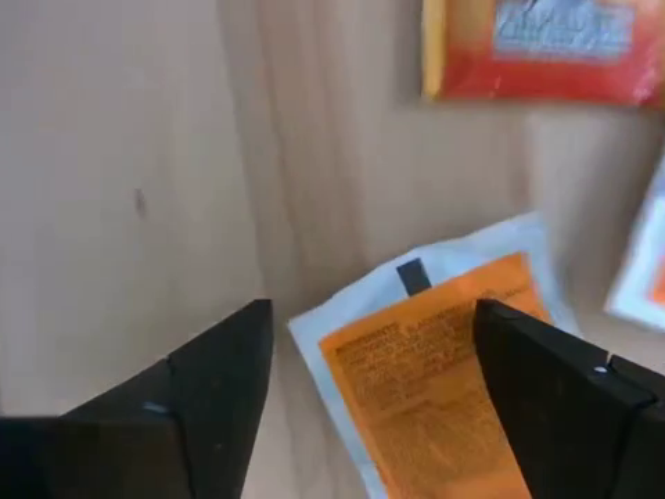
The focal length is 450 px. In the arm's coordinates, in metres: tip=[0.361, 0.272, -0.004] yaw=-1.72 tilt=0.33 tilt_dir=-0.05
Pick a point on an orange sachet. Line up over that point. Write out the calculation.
Orange sachet: at (434, 381)
Going straight down, the gripper lands at: (385, 325)
Gap right in the image: about 0.011 m
Gap up in the image: about -0.012 m
Image right, in the arm's axes = (cos(yaw), sin(yaw)) = (cos(-1.72), sin(-1.72)) = (-0.149, -0.989)
Image up, in the arm's axes = (-sin(yaw), cos(yaw)) = (0.989, -0.149)
Move = gap right * image right + gap up * image up = 0.011 * (-0.149, -0.989) + (-0.012) * (0.989, -0.149) = (-0.014, -0.009) m
Target = tip + move = (0.361, 0.272) + (-0.014, -0.009) = (0.347, 0.263) m
Distance to move = sqrt((-0.014)^2 + (-0.009)^2) = 0.017 m
Lined up already (within 0.02 m)? 0.017 < 0.02, so yes
